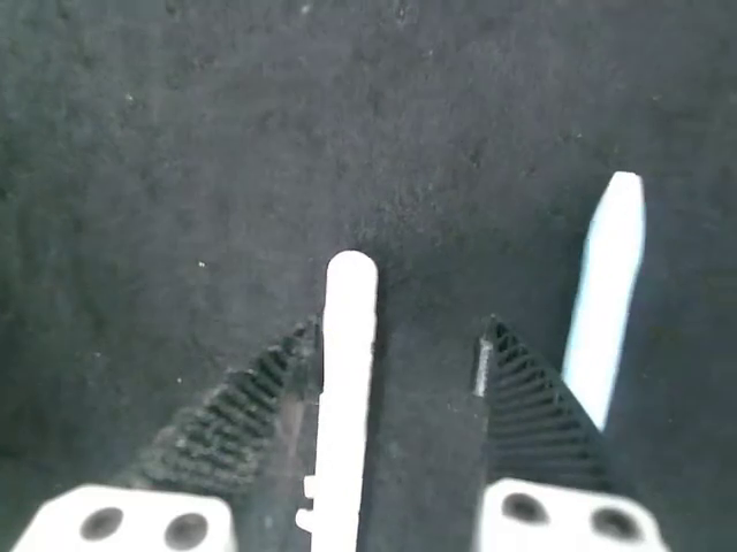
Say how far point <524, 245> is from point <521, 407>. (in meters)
0.048

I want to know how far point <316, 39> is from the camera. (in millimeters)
123

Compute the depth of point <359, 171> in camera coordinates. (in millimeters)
129

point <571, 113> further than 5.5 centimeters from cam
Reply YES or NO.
YES

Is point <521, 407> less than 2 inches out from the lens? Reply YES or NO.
NO

